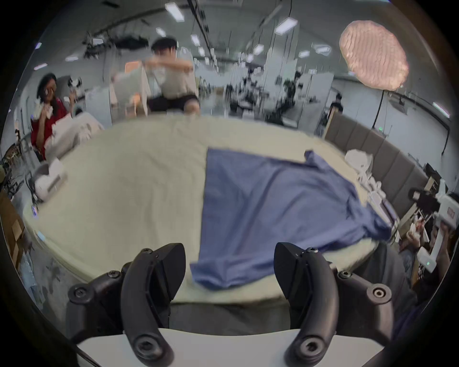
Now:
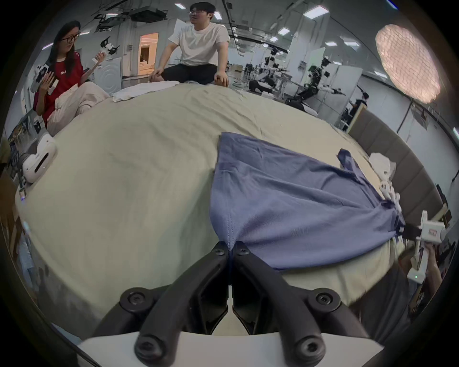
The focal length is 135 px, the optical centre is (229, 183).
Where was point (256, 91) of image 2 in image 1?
[237, 111]
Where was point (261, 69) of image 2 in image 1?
[240, 90]
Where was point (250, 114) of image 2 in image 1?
[226, 136]
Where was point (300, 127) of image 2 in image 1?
[272, 141]
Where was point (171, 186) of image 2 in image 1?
[165, 195]
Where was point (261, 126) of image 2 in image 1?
[235, 145]
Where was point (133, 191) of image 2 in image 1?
[137, 201]
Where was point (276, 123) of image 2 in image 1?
[249, 141]
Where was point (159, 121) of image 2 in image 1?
[151, 148]
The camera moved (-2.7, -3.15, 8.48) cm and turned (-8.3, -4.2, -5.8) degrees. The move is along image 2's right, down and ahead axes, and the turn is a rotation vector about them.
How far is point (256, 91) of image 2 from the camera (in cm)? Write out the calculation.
Match in image 1: (237, 111)
Lens distortion: too large to triangulate
Depth ≈ 317.5 cm
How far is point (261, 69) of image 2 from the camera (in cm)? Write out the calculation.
Match in image 1: (240, 90)
Lens distortion: too large to triangulate
Depth ≈ 295.2 cm
